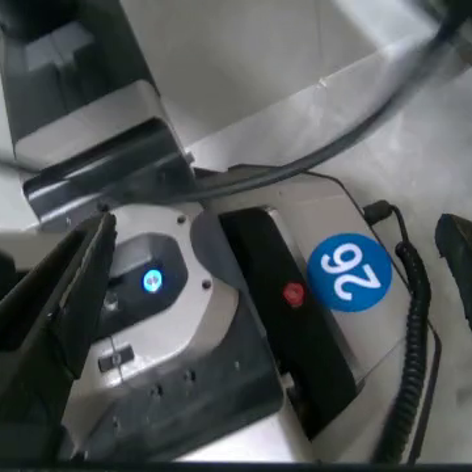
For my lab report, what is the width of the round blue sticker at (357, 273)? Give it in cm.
around 9.6 centimeters
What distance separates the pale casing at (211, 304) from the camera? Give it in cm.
around 30.8 centimeters
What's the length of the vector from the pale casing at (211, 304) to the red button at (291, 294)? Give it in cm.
around 21.1 centimeters
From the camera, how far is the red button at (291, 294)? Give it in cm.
around 50.3 centimeters
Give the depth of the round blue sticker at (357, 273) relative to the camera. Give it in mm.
around 501 millimeters
